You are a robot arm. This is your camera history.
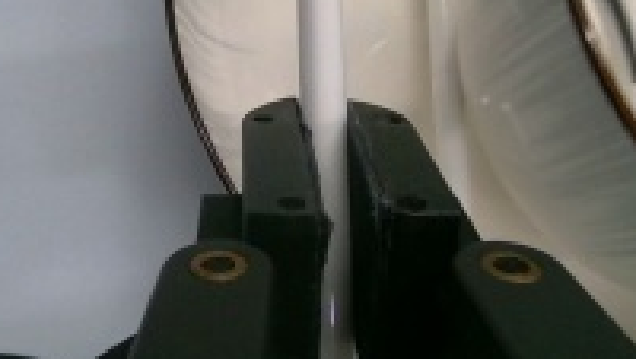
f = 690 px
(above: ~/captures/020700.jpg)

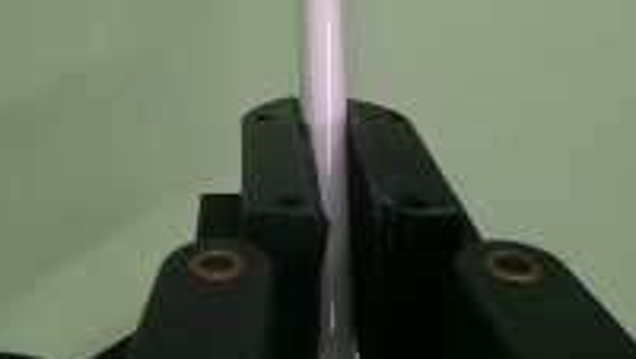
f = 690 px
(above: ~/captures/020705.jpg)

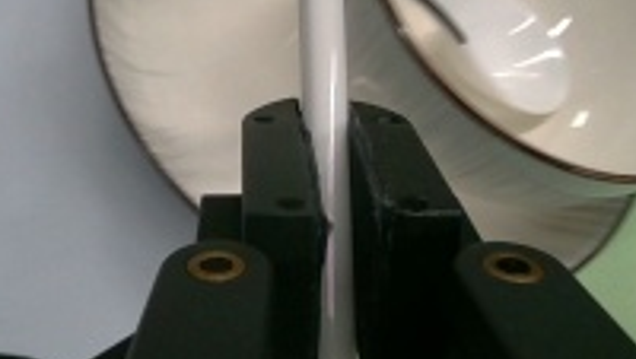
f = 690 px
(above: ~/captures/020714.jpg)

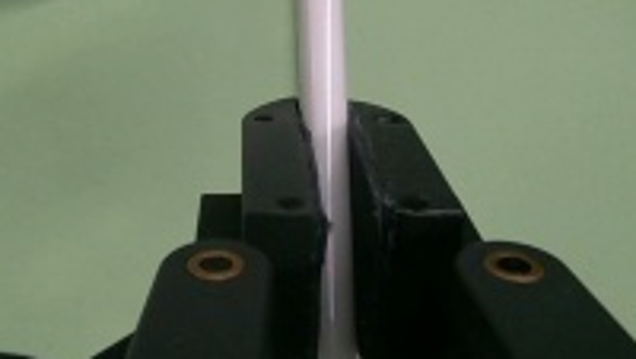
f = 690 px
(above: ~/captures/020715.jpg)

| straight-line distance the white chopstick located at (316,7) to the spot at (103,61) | 107 millimeters. |
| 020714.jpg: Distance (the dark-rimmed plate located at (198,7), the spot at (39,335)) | 109 millimeters. |
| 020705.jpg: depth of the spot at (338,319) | 93 millimeters. |
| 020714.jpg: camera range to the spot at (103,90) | 203 millimeters. |
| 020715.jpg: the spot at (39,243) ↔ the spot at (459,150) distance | 136 millimeters. |
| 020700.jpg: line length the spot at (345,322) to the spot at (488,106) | 64 millimeters. |
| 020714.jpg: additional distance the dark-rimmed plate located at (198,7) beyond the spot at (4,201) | 32 millimeters. |
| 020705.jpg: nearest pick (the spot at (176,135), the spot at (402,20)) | The spot at (176,135). |
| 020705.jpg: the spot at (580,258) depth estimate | 190 millimeters. |
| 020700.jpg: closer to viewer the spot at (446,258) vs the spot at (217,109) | The spot at (446,258). |
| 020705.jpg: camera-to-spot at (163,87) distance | 149 millimeters. |
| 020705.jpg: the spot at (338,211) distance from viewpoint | 96 millimeters. |
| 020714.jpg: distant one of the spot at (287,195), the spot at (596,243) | The spot at (596,243). |
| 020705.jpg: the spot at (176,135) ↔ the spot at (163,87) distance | 11 millimeters. |
